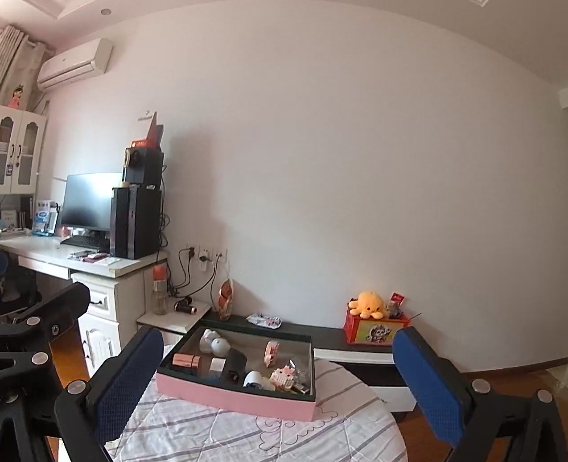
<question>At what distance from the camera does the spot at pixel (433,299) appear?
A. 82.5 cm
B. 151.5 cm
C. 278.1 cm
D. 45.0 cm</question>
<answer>B</answer>
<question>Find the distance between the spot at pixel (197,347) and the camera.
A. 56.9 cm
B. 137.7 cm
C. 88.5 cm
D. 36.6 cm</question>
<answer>A</answer>
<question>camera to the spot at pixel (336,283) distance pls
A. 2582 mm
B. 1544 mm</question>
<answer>B</answer>
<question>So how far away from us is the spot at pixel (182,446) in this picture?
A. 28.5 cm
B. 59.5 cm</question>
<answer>A</answer>
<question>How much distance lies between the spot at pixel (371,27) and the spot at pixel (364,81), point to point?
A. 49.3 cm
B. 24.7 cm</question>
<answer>A</answer>
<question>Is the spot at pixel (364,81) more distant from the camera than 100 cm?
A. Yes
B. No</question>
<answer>A</answer>
